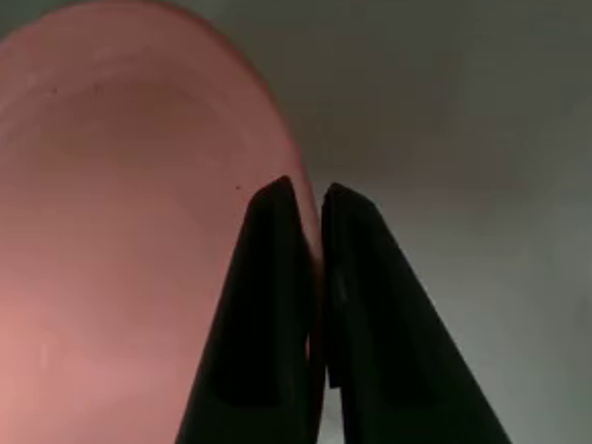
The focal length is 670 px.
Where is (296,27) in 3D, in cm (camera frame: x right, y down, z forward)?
(0.0, -6.9, 23.7)

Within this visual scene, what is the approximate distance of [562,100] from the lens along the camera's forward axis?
7.71 inches

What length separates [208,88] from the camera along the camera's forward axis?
13.7 centimetres

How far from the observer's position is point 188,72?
0.14m

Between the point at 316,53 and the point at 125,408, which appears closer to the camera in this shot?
the point at 125,408

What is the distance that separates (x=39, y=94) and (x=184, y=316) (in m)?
0.07

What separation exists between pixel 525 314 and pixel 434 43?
9.2cm

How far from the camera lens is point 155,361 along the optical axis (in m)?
0.15

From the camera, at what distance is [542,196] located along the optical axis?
0.614 ft

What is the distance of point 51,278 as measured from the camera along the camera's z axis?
0.16 metres

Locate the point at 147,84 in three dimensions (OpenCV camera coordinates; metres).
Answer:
(-0.033, -0.030, 0.146)

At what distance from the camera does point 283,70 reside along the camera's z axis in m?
0.23

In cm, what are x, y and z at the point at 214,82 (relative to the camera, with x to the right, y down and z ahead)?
(-1.7, -2.9, 13.6)

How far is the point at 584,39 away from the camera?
7.93 inches

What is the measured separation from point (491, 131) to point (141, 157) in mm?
105

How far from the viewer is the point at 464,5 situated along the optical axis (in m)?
0.22

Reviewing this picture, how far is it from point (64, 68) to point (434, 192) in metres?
0.11

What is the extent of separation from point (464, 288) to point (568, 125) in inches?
2.21

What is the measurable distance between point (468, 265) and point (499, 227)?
0.046 feet

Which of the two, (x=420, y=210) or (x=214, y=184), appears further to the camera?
(x=420, y=210)

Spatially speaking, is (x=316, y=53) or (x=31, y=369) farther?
(x=316, y=53)
